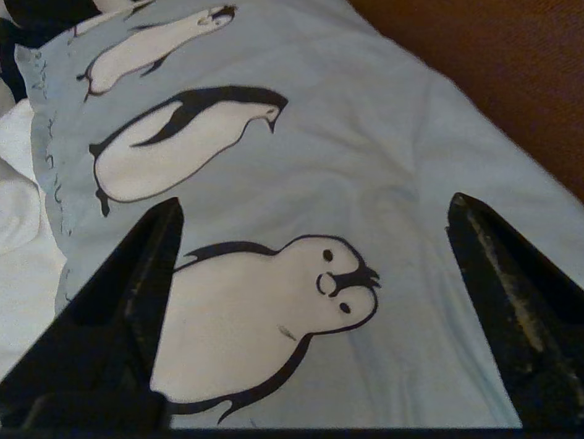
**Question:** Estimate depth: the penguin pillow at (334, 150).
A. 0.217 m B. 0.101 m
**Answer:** A

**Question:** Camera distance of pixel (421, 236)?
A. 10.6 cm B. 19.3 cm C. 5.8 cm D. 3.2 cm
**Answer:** B

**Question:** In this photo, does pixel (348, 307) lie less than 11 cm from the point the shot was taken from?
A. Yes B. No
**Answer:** B

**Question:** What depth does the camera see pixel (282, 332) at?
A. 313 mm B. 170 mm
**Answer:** B

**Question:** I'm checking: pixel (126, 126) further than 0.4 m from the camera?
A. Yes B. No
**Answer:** B

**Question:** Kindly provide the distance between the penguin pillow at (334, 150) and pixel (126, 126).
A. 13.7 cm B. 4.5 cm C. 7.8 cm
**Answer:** A

